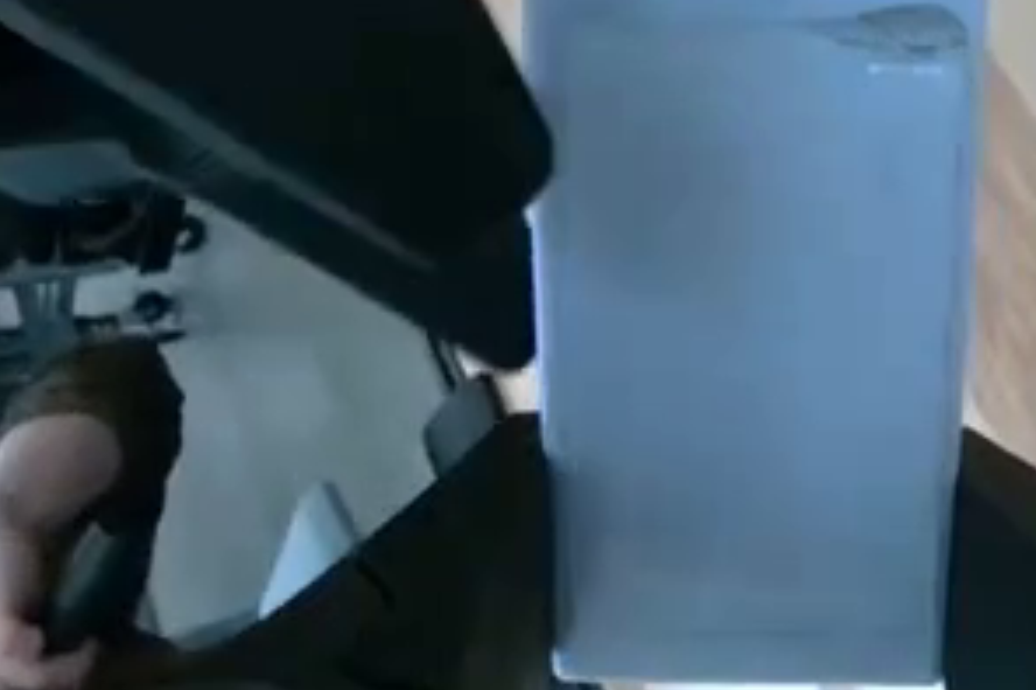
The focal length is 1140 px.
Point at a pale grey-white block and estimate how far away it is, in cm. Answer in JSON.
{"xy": [757, 323], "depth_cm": 8.8}
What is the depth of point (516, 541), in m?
0.080
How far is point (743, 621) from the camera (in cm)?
9.2
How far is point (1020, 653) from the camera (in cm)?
8.0
